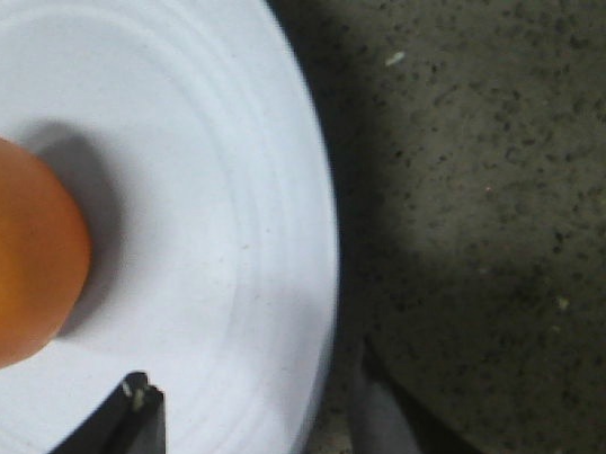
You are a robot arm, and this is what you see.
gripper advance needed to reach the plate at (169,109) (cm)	8
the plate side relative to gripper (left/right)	left
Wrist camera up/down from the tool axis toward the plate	up
